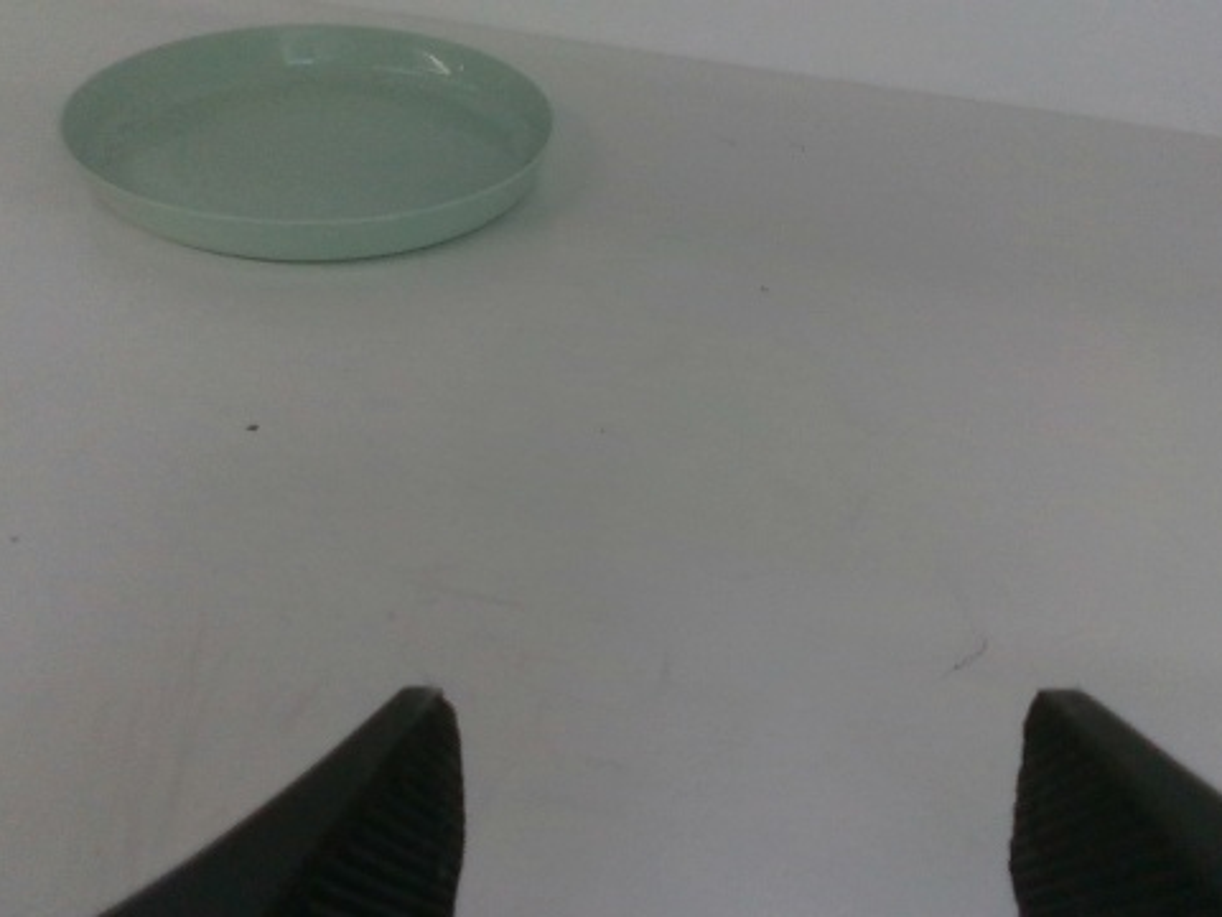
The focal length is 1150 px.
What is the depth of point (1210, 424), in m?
0.386
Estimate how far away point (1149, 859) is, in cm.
8.9
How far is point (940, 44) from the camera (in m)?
0.590
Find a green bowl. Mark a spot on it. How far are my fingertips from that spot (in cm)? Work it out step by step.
Where the fingertips would meet: at (752, 763), depth: about 11.9 cm
Green bowl: at (309, 141), depth: about 47.9 cm
Forward = object depth - fingertip depth = 47.9 - 11.9 = 36.0 cm
Right of the fingertips: about -16.4 cm
Down from the fingertips: about -16.2 cm
Straight-line distance = sqrt(forward^2 + right^2 + down^2) = sqrt(36.0^2 + (-16.4)^2 + (-16.2)^2) = 42.7 cm
